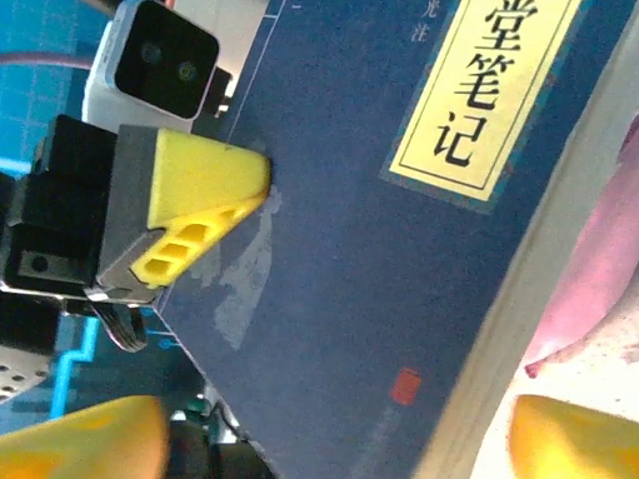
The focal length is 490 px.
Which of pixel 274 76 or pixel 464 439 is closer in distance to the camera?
pixel 464 439

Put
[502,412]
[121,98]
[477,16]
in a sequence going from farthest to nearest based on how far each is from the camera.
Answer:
1. [502,412]
2. [121,98]
3. [477,16]

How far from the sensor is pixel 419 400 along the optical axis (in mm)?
95

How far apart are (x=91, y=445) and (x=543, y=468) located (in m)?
0.070

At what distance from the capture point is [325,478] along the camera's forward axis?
0.351ft

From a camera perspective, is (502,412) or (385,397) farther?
(502,412)

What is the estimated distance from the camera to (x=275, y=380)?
0.417ft

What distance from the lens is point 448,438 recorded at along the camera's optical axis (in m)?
0.091

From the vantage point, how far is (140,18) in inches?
8.01

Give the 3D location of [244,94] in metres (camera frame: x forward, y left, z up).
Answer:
(0.177, 0.027, 0.052)

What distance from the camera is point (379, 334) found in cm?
10.5

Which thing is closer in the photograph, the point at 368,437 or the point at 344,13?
the point at 368,437

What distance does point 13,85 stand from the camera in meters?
0.681

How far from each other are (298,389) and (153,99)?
0.152 m

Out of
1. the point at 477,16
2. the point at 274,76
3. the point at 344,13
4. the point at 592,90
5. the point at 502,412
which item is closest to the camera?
the point at 592,90

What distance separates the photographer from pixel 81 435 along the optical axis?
7.5 centimetres

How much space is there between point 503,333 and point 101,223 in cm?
15.8

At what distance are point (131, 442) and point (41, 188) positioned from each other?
13.1 centimetres

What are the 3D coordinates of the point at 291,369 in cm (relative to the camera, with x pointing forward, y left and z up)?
(12.4, 0.7, -3.3)

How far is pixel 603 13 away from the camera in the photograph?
85 millimetres

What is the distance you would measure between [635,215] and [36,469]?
228 millimetres

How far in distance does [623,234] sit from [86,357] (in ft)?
2.591

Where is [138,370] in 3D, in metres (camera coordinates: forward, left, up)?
(0.829, 0.306, -0.222)
